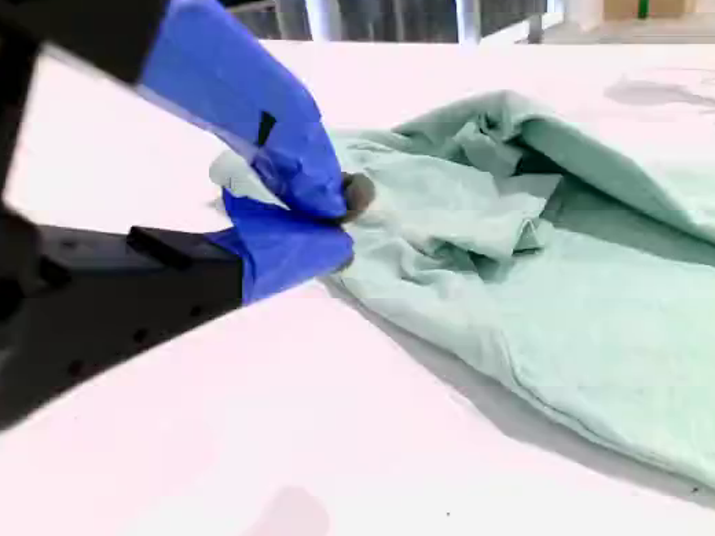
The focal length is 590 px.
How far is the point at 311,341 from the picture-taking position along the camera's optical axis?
198 millimetres

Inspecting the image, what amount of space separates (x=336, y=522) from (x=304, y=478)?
16 mm

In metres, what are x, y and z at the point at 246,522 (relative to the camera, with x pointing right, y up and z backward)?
(-0.024, -0.063, -0.141)

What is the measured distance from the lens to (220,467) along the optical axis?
157 millimetres

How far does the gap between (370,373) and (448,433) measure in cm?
3.4

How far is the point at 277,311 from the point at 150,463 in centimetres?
7.0

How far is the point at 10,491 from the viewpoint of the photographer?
160mm

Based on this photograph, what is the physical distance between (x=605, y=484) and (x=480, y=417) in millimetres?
35

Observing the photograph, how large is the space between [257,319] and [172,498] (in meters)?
0.07

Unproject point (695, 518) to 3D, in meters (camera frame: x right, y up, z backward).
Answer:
(0.072, -0.058, -0.126)

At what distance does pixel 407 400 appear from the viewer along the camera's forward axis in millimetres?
168

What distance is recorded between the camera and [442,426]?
15.8 cm

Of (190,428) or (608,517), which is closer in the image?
(608,517)

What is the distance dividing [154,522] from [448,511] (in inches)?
2.63

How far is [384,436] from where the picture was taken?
0.16 meters

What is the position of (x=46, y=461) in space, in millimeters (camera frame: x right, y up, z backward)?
(-80, -55, -168)

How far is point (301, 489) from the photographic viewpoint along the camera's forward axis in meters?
0.15

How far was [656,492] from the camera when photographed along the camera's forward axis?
132mm

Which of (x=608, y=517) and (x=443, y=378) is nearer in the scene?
(x=608, y=517)

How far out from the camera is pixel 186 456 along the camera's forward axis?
0.16 meters
